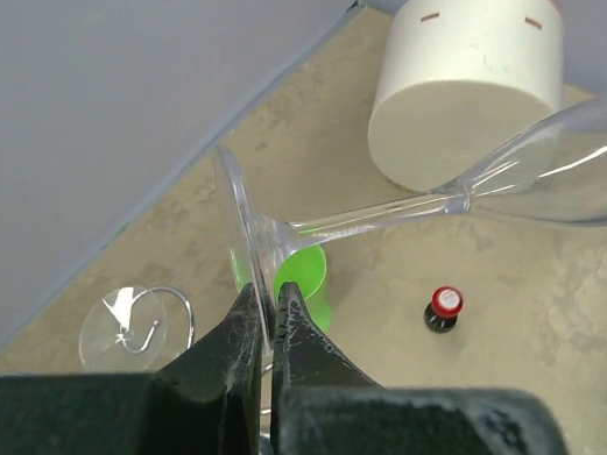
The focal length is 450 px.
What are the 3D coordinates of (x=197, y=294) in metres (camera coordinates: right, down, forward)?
(-0.154, 0.098, 0.659)

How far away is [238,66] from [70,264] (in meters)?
0.42

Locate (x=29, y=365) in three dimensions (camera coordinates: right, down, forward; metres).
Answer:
(-0.388, 0.196, 0.636)

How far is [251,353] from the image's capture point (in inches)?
3.51

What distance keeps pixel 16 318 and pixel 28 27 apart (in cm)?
41.4

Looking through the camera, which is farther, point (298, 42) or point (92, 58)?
point (298, 42)

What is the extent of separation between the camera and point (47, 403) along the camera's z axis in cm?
3.2

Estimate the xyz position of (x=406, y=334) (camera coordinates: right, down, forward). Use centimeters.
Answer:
(13.4, 14.0, 59.7)

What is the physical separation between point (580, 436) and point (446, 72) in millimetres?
437

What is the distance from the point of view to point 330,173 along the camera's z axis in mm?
734

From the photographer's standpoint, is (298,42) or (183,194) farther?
(298,42)

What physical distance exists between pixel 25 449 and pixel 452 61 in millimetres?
526

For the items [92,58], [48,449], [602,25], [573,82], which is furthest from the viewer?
[573,82]

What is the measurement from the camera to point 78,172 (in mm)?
629

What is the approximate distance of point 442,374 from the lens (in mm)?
568

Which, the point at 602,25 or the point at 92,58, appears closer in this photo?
the point at 92,58

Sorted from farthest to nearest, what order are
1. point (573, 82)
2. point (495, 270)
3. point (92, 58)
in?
point (573, 82)
point (495, 270)
point (92, 58)

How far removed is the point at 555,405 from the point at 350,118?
1.703 feet

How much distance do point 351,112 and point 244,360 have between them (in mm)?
749

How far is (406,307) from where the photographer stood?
61.4 centimetres

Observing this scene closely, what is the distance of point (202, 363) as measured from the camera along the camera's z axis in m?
0.08

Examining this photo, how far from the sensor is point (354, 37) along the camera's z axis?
0.89 m

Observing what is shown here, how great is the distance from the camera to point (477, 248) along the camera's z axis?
0.64 metres
